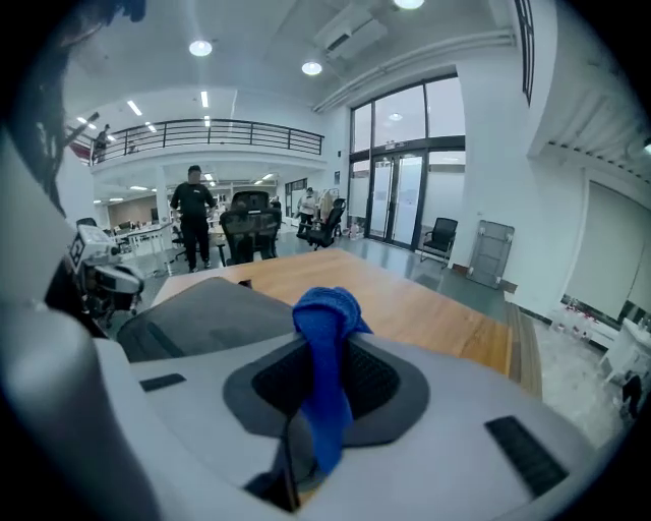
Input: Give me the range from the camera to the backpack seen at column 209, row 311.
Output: 20.6 cm.
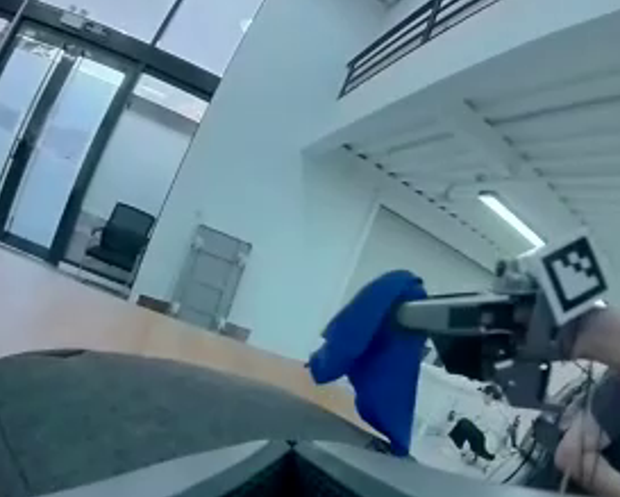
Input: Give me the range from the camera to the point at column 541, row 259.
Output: 26.2 cm.
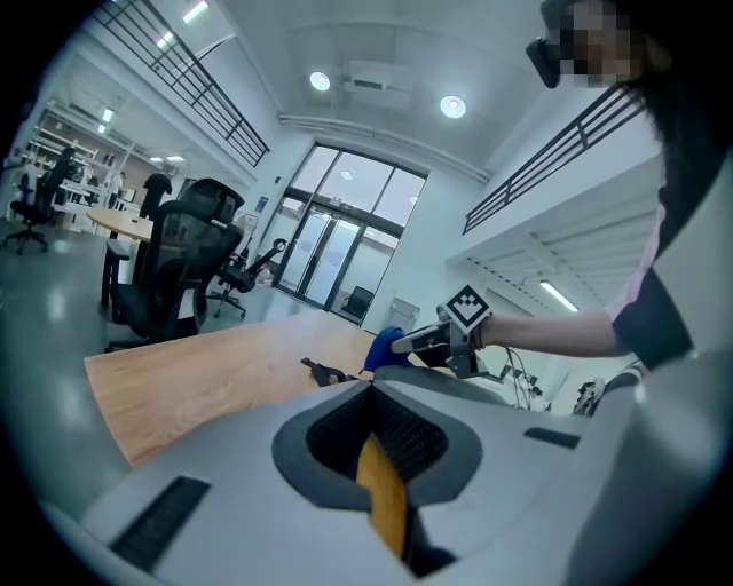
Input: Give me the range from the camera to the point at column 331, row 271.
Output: 431.5 cm.
